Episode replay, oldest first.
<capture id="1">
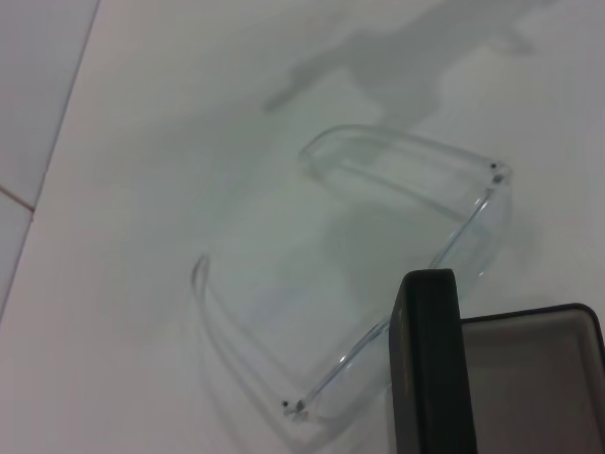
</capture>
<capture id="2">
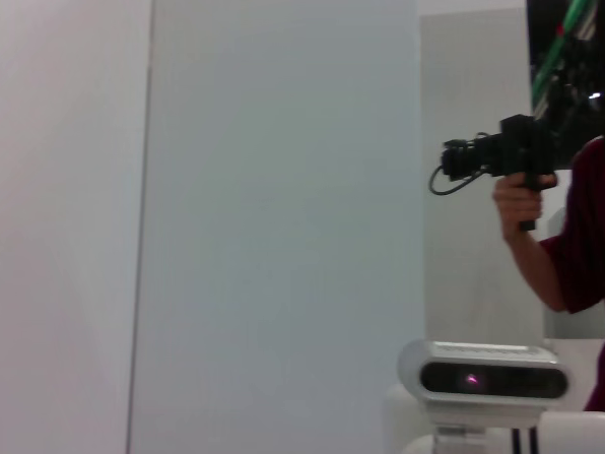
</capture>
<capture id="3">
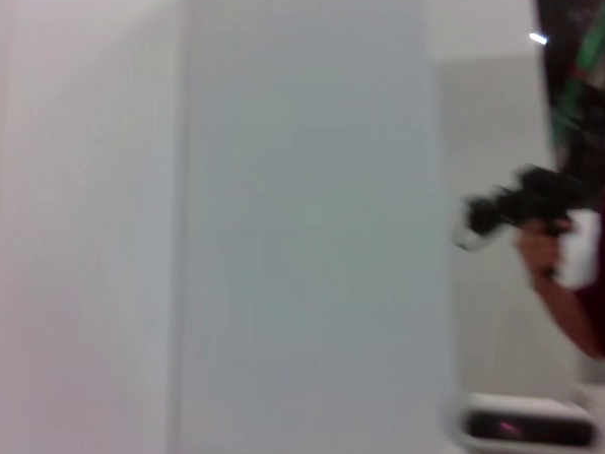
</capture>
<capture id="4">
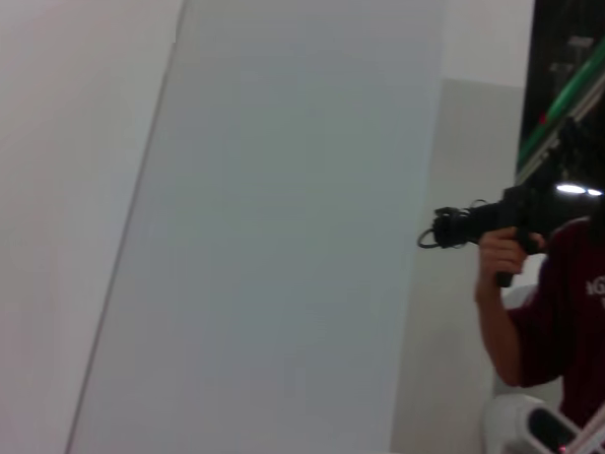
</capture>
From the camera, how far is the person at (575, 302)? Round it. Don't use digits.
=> one hundred thirteen centimetres
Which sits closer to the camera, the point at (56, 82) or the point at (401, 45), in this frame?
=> the point at (56, 82)
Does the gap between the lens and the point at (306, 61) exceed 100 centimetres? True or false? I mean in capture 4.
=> false
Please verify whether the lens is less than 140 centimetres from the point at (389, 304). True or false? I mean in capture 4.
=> true
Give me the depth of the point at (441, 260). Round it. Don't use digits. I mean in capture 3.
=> eighty-five centimetres
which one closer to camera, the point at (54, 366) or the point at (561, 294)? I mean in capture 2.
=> the point at (54, 366)
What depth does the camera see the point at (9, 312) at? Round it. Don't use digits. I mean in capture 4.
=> fifty-nine centimetres
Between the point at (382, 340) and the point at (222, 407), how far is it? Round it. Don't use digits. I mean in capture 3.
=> twenty-three centimetres
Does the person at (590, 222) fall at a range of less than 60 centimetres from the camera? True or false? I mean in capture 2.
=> false
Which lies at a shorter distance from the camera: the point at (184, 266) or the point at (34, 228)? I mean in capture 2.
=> the point at (34, 228)
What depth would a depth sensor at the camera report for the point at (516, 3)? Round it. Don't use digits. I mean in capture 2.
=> one hundred eighty centimetres
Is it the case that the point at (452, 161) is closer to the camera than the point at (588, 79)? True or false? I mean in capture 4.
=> true
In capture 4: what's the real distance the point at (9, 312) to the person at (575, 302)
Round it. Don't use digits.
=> ninety-four centimetres
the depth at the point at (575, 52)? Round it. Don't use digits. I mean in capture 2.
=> one hundred twenty-five centimetres
